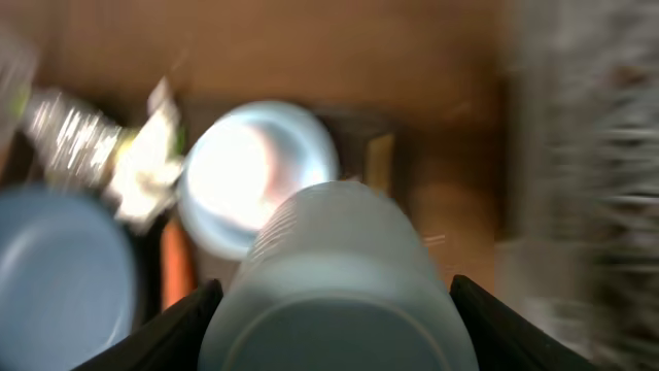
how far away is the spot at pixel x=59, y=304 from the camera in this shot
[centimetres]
31.2 cm
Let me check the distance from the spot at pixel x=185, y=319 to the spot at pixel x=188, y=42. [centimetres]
37.1 cm
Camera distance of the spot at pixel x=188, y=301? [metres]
0.079 m
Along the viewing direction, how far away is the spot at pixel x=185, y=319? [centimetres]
7.4 cm
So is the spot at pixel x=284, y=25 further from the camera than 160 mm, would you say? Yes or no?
Yes
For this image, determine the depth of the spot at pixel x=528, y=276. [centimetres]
26.2 cm
